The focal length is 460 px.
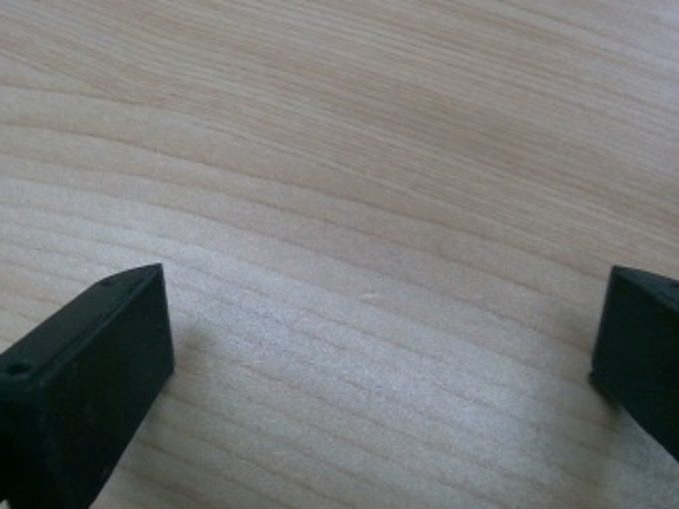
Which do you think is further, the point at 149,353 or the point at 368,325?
the point at 368,325

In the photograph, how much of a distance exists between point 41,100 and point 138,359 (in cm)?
10.0

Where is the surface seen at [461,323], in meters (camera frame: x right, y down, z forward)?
(0.027, 0.015, 0.103)

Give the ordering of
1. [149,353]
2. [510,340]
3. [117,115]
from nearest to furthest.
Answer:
[149,353]
[510,340]
[117,115]

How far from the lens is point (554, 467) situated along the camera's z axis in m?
0.09

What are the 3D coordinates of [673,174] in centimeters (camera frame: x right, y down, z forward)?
(8.8, -2.1, 12.0)

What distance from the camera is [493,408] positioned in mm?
95

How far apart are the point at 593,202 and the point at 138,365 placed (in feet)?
0.36

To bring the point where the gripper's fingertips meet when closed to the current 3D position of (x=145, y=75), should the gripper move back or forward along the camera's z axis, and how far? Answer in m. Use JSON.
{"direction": "forward", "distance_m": 0.024}

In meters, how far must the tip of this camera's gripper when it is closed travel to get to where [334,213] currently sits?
0.02

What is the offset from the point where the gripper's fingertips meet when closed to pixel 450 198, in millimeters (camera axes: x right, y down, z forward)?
(19, -21, 4)

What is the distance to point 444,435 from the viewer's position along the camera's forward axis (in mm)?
93

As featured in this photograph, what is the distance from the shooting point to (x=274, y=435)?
0.09 meters

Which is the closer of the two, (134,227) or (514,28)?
(134,227)

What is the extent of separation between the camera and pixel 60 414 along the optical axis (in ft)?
0.18

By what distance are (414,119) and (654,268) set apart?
7.0 cm

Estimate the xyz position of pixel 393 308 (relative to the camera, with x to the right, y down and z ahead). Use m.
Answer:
(0.012, 0.012, 0.105)

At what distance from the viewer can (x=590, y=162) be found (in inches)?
4.78

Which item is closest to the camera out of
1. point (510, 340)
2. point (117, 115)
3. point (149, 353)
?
point (149, 353)

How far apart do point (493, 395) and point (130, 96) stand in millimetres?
124

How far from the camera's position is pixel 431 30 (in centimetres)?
14.3

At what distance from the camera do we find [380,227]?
11.3 cm

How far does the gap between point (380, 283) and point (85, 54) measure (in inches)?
4.52

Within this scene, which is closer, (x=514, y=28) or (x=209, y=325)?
(x=209, y=325)

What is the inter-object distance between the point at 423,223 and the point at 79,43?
4.72 inches

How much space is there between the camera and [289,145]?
124 millimetres

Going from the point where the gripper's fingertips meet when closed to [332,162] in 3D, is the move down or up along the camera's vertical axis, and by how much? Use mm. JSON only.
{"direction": "up", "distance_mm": 31}
